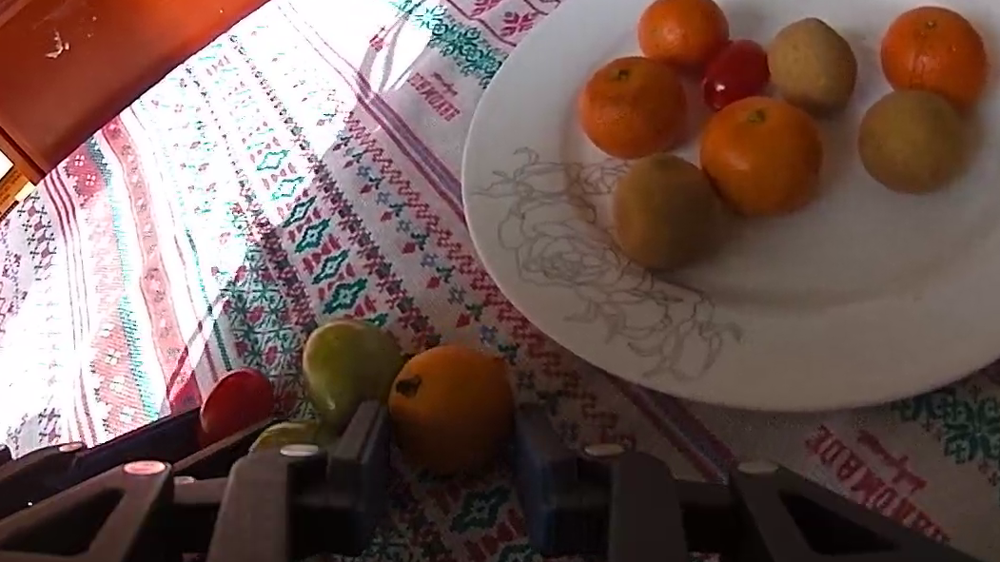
A gripper closing on the kiwi seen at (669, 212) needs an opening of about 1 inch.
Out of the kiwi seen at (669, 212) and the cherry tomato seen at (737, 75), the one further from the camera is the cherry tomato.
